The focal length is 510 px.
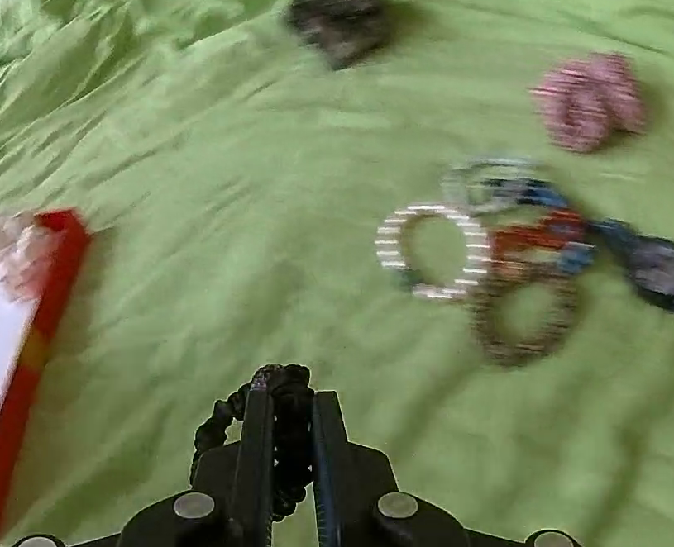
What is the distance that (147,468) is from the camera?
0.25 metres

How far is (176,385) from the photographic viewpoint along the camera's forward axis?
0.905 ft

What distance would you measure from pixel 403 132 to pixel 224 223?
14.2 centimetres

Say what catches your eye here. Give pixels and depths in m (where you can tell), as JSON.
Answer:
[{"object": "black beaded bracelet", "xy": [214, 427]}, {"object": "green sheet", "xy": [664, 530], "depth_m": 0.165}, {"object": "dark scrunchie", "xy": [339, 21], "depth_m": 0.407}, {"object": "blue-strapped watch", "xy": [657, 266], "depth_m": 0.238}, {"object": "pearl bracelet", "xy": [429, 252]}, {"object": "pink scrunchie", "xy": [590, 100], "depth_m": 0.288}]

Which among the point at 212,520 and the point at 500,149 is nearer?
the point at 212,520

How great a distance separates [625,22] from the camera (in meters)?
0.35

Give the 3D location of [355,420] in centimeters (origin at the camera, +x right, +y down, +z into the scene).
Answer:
(1.0, 7.2, 24.2)

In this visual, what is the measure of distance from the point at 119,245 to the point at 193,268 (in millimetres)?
80

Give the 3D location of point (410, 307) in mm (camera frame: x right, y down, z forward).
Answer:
(40, 19, 274)

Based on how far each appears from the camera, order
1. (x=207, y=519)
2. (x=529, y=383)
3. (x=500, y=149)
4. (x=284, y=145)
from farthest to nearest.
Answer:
(x=284, y=145)
(x=500, y=149)
(x=529, y=383)
(x=207, y=519)

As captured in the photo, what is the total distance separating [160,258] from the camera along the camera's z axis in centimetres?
33.5

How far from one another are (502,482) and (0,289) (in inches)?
14.41

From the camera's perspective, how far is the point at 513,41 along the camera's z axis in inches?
15.40

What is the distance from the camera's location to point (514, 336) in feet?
0.81

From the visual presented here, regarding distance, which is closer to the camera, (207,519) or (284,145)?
(207,519)

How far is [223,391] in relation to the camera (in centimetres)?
26.9

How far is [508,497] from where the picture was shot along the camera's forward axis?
0.20 meters

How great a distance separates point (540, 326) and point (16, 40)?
30.30 inches
